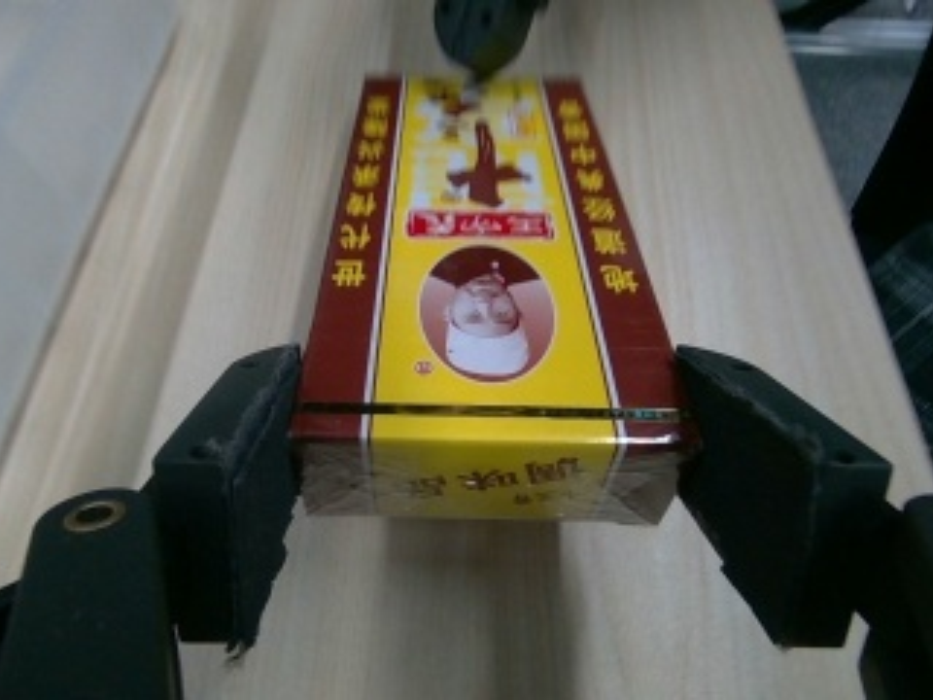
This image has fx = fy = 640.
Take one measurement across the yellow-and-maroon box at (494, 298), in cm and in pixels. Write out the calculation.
True size ≈ 5.2 cm
Edge pixels: (318, 295), (654, 301)
Size in pixels = √((654 − 318)² + (301 − 295)²) = 336 px
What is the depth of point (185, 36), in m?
0.215
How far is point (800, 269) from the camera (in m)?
0.172
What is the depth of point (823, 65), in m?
1.171
